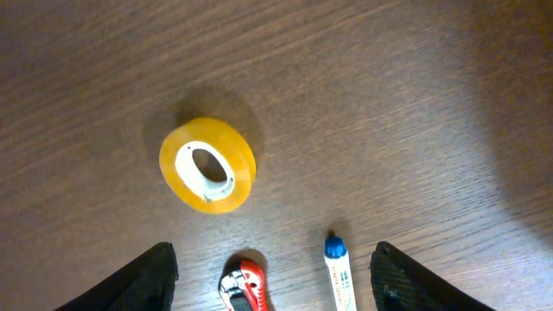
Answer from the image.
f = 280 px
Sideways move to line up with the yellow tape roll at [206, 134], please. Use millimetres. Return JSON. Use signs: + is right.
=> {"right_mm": -39}
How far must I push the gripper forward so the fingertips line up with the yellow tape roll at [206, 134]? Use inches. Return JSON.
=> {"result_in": 3.0}
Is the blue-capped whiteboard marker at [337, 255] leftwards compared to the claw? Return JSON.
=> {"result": false}
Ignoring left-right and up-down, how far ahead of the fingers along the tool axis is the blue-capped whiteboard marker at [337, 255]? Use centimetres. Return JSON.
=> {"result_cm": 6.3}
